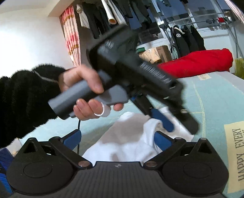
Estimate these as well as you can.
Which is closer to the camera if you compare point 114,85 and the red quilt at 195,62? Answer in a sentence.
Point 114,85 is nearer.

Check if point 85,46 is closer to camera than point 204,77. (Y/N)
N

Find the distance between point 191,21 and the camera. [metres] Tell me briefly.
Maybe 1.559 metres.

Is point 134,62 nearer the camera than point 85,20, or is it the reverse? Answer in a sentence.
That's point 134,62.

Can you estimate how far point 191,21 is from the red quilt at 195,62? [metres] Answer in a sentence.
The distance is about 2.146 metres.

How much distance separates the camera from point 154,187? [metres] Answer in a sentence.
Its depth is about 0.042 metres.

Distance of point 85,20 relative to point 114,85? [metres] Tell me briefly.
Best guess: 2.348 metres.

